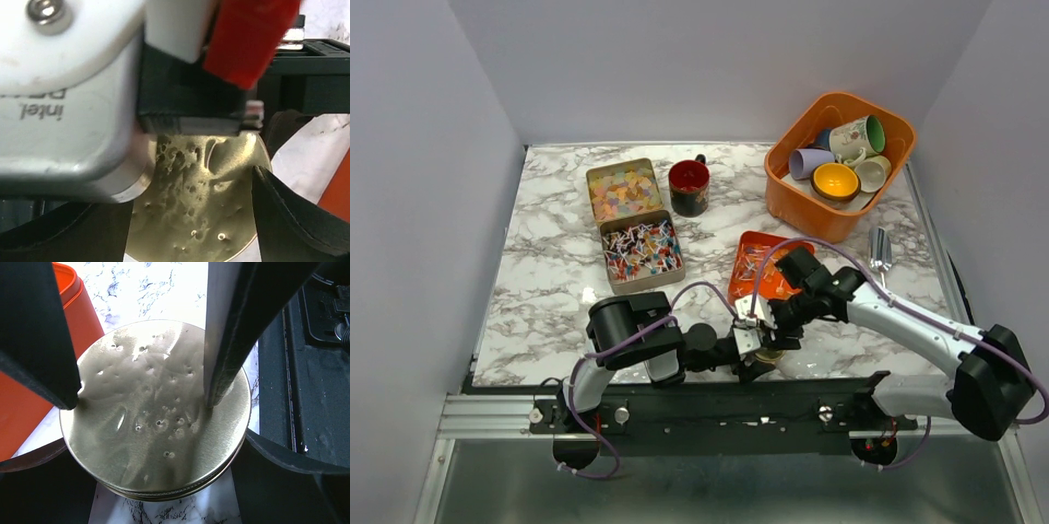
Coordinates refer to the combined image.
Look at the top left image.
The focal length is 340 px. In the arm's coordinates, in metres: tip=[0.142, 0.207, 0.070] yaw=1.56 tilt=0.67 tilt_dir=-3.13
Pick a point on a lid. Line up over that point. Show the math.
Lid: pixel (196, 216)
Spot straight below the gripper: (191, 174)
Gap right in the image ≈ 0.002 m
Gap up in the image ≈ -0.018 m
Image right, in the arm's axes = (cos(yaw), sin(yaw)) = (cos(1.56), sin(1.56)) = (0.011, 1.000)
Image up, in the arm's axes = (-sin(yaw), cos(yaw)) = (-1.000, 0.011)
Move = gap right × image right + gap up × image up = 0.002 × (0.011, 1.000) + (-0.018) × (-1.000, 0.011) = (0.018, 0.002) m
Target = tip + move = (0.142, 0.207) + (0.018, 0.002) = (0.160, 0.209) m
Length of the move = √(0.018² + 0.002²) = 0.018 m
Lined up before moving (within 0.02 m)? 0.018 < 0.02, so yes
